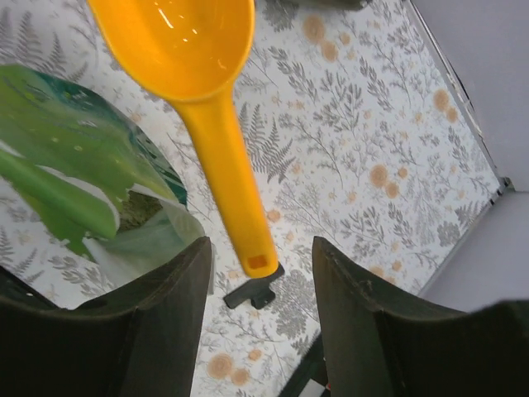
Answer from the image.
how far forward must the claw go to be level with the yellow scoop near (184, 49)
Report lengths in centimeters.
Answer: 5.8 centimeters
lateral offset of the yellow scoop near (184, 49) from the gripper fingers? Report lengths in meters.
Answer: Left 0.033 meters
